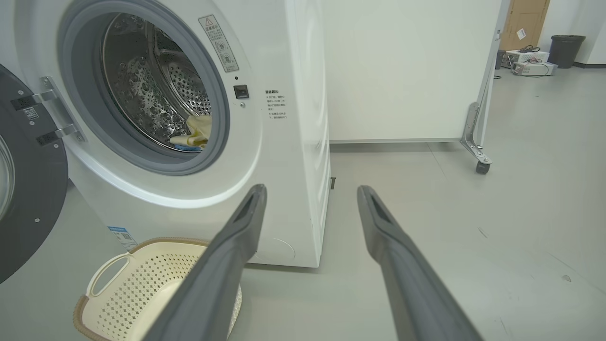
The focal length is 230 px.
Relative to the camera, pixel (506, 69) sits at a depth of 216.2 centimetres.
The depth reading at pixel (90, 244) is 70.5 centimetres.
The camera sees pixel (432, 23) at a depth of 73.9 centimetres.
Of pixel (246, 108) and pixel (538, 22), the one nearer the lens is pixel (246, 108).
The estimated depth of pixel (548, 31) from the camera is 218.7 centimetres.
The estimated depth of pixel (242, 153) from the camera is 41.1 centimetres.
